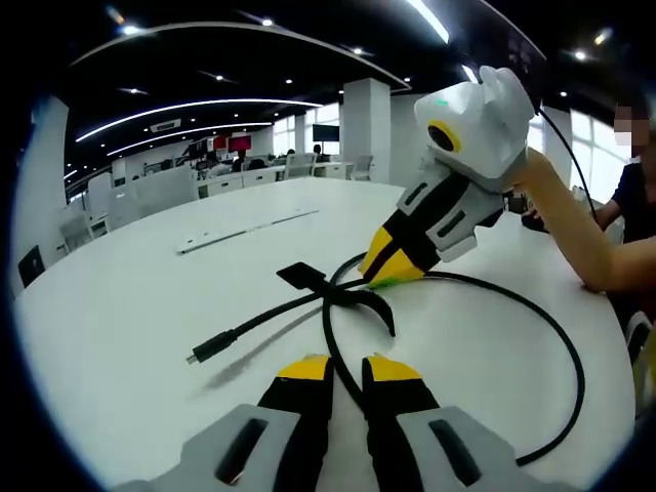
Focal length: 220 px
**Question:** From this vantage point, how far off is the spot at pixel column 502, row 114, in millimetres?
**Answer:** 84

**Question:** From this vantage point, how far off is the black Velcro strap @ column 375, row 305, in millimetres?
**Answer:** 157

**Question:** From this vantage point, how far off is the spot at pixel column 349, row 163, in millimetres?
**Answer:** 3216

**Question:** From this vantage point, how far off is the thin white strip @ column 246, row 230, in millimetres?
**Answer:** 351

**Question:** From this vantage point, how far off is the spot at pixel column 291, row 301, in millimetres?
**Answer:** 169

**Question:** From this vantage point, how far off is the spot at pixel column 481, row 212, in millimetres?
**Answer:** 135

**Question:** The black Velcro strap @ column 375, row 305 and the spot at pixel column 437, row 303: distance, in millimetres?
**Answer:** 62

